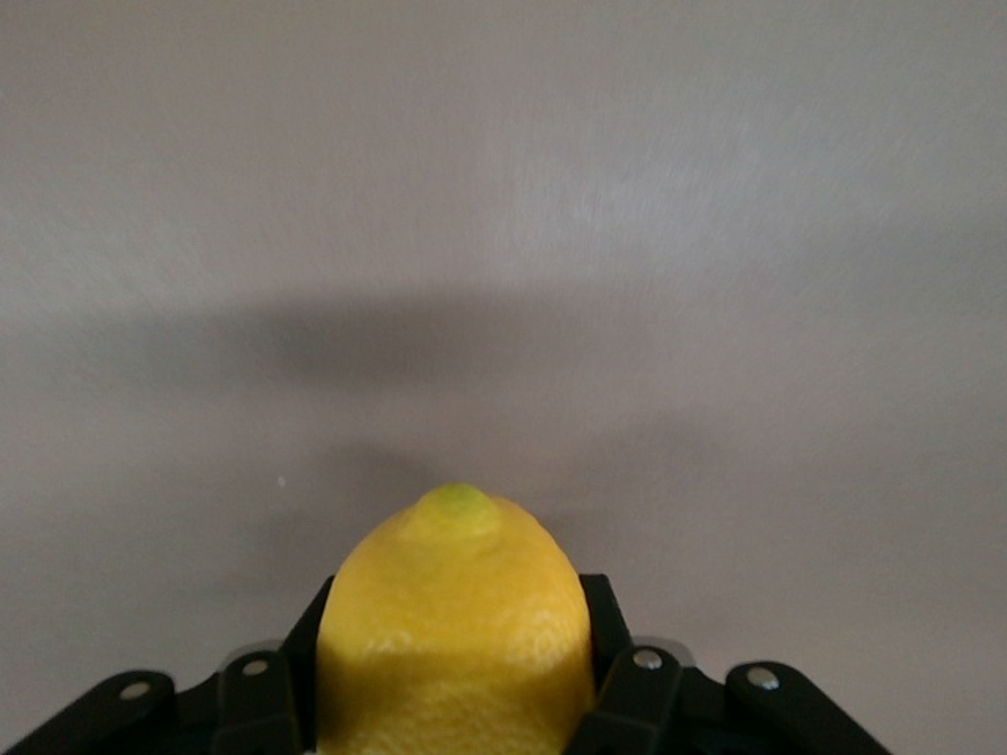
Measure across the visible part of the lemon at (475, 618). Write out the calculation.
Physical size: about 5.4 cm
Edge pixels: (323, 618), (587, 618)
Apparent size = 587 - 323 = 264 px
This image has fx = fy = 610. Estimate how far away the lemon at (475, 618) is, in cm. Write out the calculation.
Distance = focal length * physical size / apparent size = 610 * 5.4 / 264 = 12.5 cm
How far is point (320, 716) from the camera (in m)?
0.12
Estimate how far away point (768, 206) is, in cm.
18.8
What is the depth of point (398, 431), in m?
0.20
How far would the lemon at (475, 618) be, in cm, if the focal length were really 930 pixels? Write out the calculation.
Distance = focal length * physical size / apparent size = 930 * 5.4 / 264 = 19.0 cm
